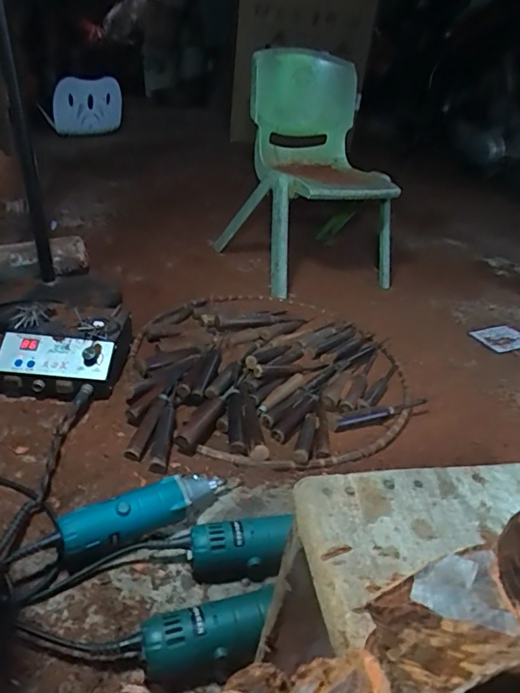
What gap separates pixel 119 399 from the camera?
0.811 meters

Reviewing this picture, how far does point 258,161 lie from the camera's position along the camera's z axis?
123.0 centimetres

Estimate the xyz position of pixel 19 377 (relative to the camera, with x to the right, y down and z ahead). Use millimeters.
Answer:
(-381, 49, 793)

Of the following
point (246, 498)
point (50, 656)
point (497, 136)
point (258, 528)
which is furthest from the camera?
point (497, 136)

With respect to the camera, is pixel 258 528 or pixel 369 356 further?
pixel 369 356

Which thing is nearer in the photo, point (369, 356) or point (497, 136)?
point (369, 356)

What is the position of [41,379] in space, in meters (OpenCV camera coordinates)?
(-0.345, 0.053, 0.789)

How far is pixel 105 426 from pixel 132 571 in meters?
0.245

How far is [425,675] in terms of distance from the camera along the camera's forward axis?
15.7cm

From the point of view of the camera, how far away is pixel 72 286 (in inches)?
40.32

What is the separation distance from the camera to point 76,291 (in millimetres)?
1010

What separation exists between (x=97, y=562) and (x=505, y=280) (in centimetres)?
131.2

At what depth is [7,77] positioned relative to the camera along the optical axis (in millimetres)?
1299

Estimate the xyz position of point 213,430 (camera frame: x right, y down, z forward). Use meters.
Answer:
(-0.070, 0.128, 0.762)

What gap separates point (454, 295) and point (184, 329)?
2.456ft

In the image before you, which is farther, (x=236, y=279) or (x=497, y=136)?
(x=497, y=136)

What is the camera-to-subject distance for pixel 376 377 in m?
0.952

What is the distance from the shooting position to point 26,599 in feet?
1.739

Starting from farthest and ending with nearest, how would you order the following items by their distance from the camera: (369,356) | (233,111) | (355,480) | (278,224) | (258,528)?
1. (233,111)
2. (278,224)
3. (369,356)
4. (258,528)
5. (355,480)

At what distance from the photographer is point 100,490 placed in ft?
2.170

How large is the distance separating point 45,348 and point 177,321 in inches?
11.35

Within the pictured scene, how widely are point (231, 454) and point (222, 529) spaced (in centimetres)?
15.7

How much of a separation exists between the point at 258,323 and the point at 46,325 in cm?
40.9
